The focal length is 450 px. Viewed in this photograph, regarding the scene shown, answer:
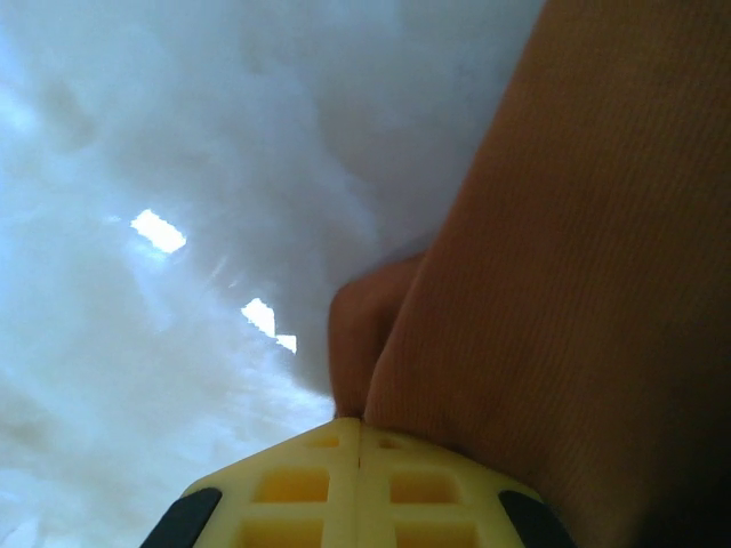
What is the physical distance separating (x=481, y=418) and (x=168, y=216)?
0.227ft

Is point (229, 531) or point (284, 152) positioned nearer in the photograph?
point (229, 531)

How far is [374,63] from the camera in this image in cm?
7.3

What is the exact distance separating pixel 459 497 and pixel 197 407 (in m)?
0.067

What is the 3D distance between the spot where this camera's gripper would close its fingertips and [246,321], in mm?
35

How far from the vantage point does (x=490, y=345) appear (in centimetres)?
7.6

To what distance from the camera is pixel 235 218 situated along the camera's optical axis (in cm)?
8.6

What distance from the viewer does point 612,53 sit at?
0.066 m

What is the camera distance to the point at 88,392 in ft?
0.351

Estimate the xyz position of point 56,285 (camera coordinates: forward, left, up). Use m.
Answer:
(0.096, 0.065, -0.002)

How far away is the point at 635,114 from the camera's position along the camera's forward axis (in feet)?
0.218

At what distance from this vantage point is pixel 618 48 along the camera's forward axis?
6.6 centimetres

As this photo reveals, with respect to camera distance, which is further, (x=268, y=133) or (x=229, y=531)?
(x=268, y=133)

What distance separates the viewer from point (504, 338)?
0.075 metres

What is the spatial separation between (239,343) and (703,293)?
0.280ft

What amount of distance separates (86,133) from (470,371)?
81 mm

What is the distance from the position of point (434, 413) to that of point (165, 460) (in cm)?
7.5

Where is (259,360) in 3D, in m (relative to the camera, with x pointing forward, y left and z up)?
(0.099, 0.022, -0.018)

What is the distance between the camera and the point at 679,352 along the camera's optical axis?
7.2cm

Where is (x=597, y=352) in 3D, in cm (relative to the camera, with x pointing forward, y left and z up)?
(7.3, -3.9, -1.2)

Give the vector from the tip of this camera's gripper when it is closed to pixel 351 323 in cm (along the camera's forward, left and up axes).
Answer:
(-0.5, 0.2, 2.5)

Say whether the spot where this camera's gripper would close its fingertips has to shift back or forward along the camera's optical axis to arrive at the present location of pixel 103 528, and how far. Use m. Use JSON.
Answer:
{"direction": "forward", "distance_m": 0.034}

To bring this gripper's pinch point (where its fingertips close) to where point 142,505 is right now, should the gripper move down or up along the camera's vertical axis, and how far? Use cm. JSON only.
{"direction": "down", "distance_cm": 2.8}
